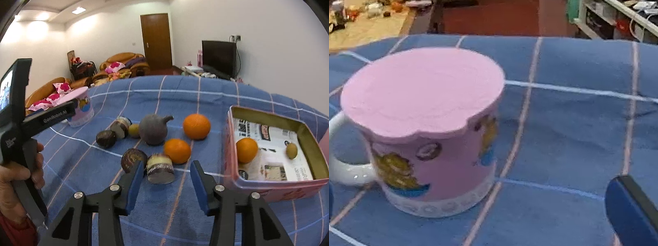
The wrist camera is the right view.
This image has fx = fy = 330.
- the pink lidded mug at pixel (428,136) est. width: 3 in.
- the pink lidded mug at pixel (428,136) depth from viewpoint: 6 in.
